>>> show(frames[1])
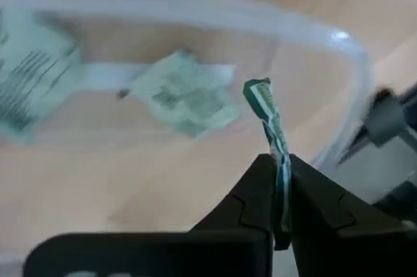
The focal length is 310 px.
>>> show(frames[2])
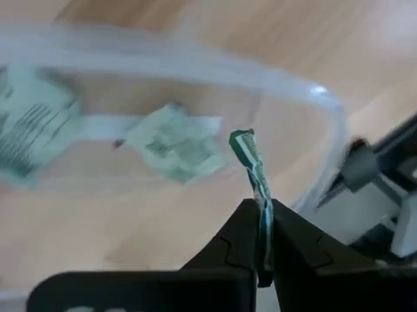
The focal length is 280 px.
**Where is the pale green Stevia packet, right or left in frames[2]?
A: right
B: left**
B

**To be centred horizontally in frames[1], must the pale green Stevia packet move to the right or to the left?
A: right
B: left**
A

